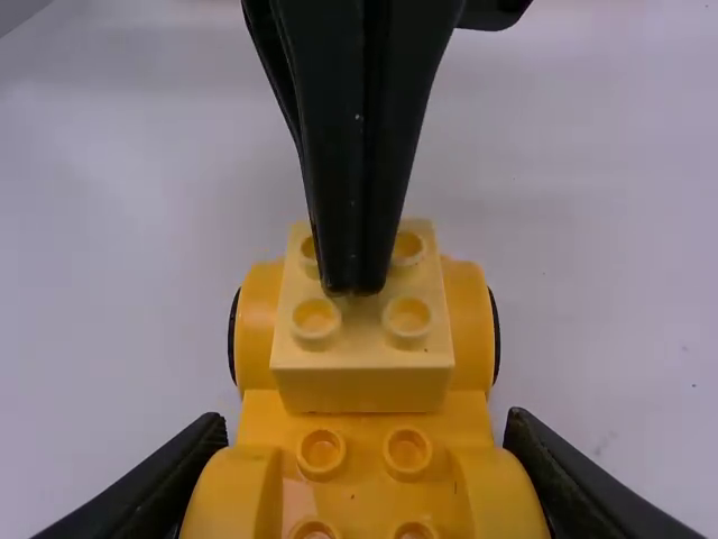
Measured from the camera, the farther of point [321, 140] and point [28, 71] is point [28, 71].
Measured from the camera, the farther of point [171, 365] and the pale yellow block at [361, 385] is point [171, 365].
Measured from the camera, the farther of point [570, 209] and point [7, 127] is point [7, 127].
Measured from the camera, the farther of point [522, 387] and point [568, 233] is point [568, 233].
